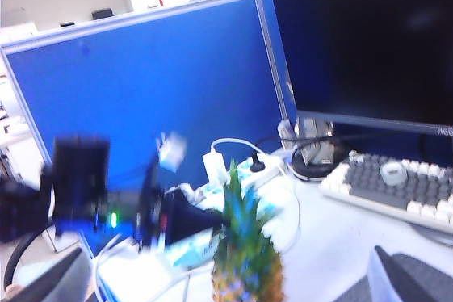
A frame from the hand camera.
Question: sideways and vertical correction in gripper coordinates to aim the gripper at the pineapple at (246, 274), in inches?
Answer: Left 0.7in, then down 13.6in

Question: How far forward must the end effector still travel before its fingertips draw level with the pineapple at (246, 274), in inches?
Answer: Approximately 9.1in

